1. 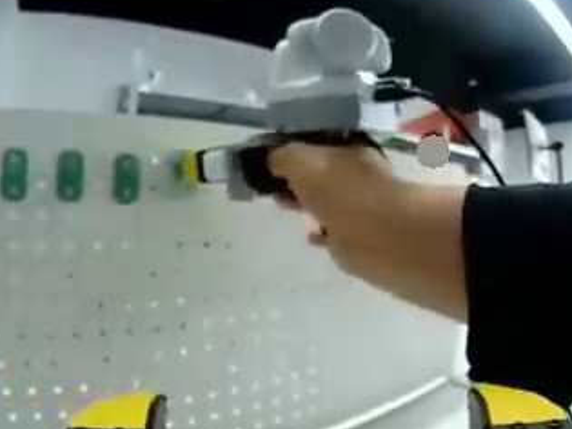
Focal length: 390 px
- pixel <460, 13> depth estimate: 2.76 m
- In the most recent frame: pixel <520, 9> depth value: 2.59 m
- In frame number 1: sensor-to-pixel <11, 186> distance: 0.26 m
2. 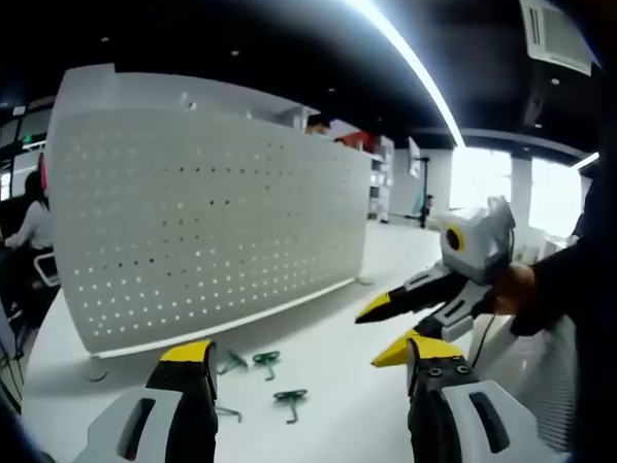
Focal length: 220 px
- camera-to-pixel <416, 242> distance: 1.22 m
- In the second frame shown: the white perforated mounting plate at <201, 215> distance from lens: 0.31 m
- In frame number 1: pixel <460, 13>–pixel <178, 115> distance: 2.48 m
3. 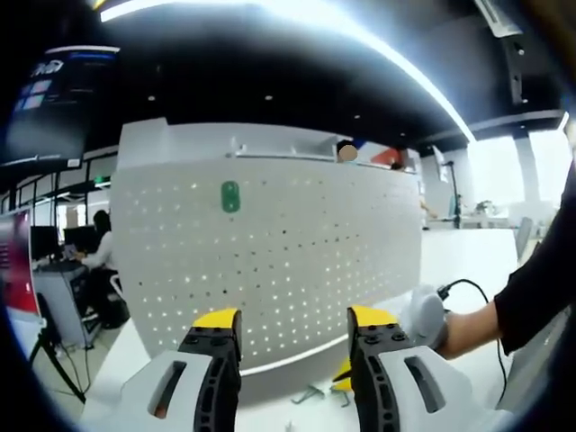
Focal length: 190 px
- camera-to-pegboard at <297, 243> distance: 0.31 m
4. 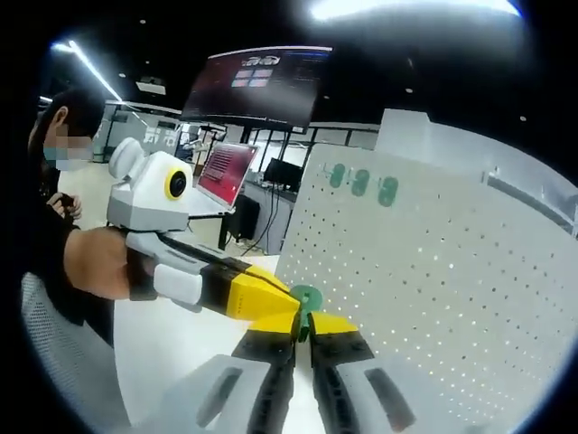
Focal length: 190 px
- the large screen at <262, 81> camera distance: 0.52 m
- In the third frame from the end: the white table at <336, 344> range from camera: 0.34 m
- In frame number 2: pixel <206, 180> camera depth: 0.30 m
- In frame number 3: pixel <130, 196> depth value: 0.20 m
